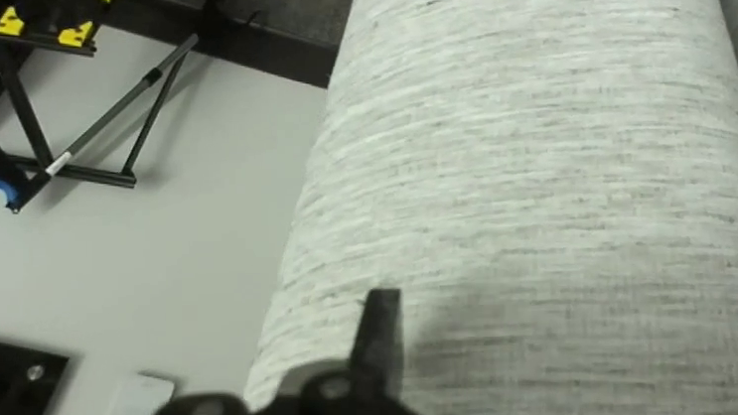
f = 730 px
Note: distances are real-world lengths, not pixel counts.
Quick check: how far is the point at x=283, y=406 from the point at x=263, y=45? 6.9 feet.
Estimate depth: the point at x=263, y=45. 7.0 feet.
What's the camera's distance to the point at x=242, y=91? 6.5 feet.
